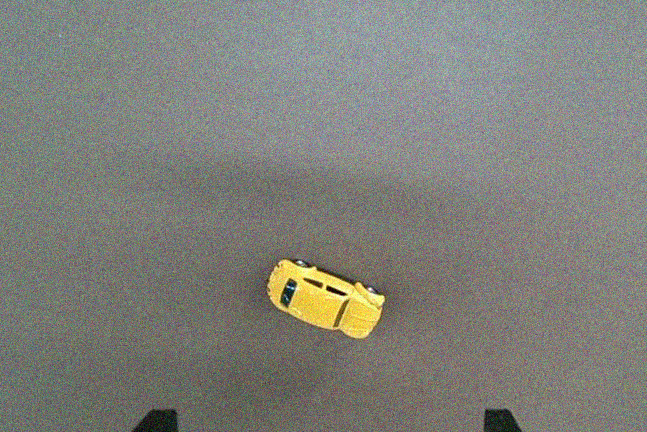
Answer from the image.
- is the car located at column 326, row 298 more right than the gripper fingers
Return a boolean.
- False
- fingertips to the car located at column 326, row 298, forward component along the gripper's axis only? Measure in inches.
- 11.1 inches
